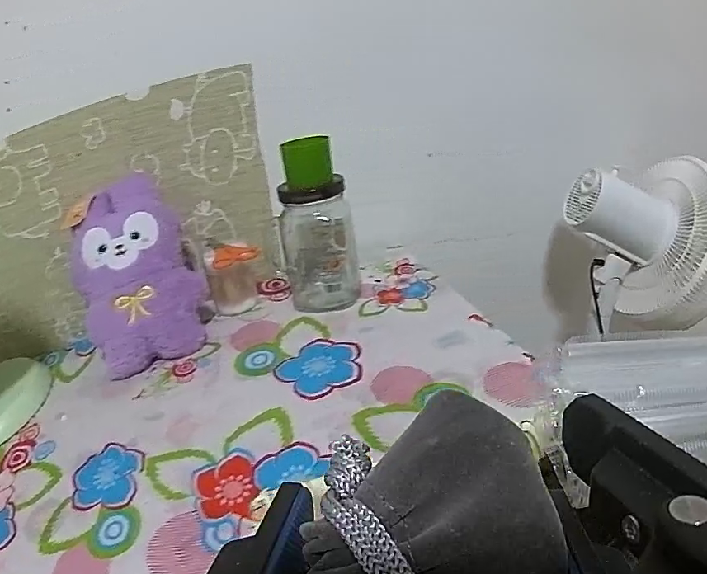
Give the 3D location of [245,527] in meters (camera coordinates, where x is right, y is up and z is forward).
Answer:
(-0.077, -0.159, 0.310)

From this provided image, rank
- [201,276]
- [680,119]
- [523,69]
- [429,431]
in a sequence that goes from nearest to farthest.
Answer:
[429,431] → [201,276] → [523,69] → [680,119]

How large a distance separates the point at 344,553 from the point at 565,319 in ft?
3.013

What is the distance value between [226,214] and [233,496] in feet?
1.273

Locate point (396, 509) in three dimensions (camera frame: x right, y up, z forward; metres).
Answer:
(0.007, -0.041, 0.088)

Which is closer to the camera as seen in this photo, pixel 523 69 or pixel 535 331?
pixel 523 69

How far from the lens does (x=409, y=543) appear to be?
0.082m

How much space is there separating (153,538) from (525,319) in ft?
2.409

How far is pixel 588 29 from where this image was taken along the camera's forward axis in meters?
0.682

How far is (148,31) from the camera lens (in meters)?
0.513

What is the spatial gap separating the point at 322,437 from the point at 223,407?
106mm

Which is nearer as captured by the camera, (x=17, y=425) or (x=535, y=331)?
(x=17, y=425)

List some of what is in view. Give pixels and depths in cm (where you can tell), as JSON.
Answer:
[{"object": "grey braided cord", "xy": [379, 556]}, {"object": "grey drawstring pouch", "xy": [462, 531], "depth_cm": 8.1}]

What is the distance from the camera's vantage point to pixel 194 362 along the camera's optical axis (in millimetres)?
510

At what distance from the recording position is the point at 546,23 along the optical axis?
66.0cm

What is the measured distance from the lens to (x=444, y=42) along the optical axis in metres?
0.634

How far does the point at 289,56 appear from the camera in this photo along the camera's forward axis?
1.910 feet

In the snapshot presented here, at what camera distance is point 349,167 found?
66.5 cm
